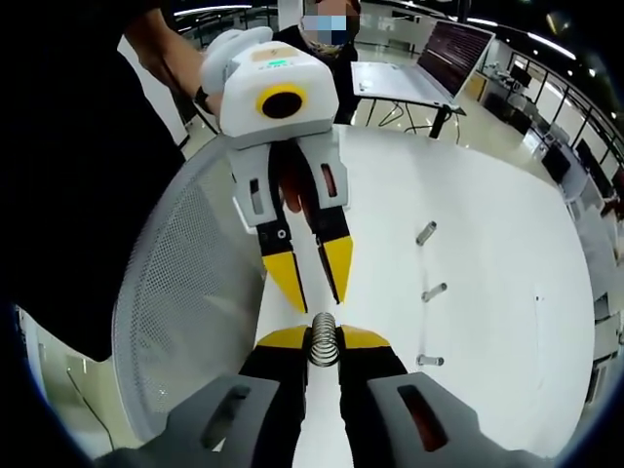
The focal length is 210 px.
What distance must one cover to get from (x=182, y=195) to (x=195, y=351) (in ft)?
0.75

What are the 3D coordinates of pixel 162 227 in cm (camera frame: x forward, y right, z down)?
(19.7, -19.2, -1.3)

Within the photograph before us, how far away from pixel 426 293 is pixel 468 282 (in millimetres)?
104

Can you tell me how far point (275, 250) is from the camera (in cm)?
13.5

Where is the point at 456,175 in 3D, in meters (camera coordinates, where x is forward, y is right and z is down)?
(0.426, 0.348, -0.159)

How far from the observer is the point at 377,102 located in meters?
2.02

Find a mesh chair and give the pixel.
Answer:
[196, 293]

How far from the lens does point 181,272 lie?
234 millimetres

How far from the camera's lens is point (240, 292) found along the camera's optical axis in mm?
360

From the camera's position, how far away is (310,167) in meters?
0.14

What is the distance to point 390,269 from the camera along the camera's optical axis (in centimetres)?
31.1

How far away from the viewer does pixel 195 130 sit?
1.98 meters

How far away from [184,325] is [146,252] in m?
0.12

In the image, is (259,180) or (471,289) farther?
(471,289)

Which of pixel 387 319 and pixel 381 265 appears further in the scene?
pixel 381 265

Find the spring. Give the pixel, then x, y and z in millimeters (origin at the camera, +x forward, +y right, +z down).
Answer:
[324,339], at (106, 2, 57)

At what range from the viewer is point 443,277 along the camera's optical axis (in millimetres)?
301

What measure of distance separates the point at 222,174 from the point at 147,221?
0.14 m

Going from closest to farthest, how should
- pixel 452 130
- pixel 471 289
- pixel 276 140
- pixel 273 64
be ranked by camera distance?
pixel 273 64, pixel 276 140, pixel 471 289, pixel 452 130
